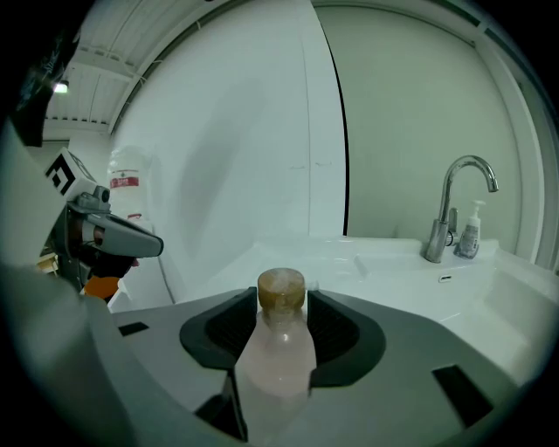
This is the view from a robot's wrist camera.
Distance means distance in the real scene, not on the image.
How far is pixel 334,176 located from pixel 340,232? 15.3 centimeters
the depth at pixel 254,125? 37.0 centimeters
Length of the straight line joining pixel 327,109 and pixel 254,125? 22.9 centimeters
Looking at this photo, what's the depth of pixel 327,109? 29.5 centimeters
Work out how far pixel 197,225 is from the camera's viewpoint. 52.6 centimeters
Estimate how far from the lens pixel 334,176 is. 32.7 centimeters
